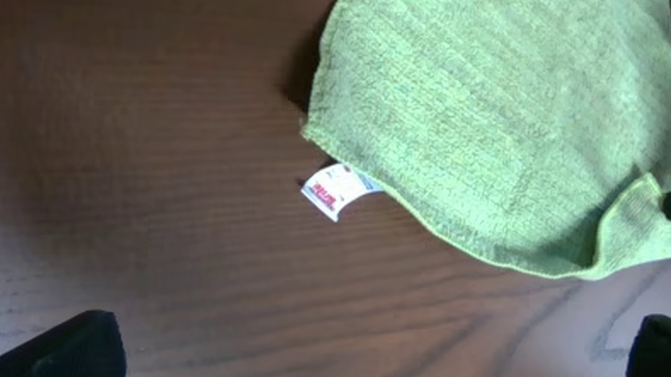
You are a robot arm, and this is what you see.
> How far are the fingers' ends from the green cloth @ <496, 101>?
Roughly 9.1 inches
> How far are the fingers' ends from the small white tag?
Roughly 6.3 inches
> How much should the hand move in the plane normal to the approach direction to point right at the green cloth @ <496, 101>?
2.8 inches to the right / 1.6 inches down
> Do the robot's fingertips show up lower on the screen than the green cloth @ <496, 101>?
Yes
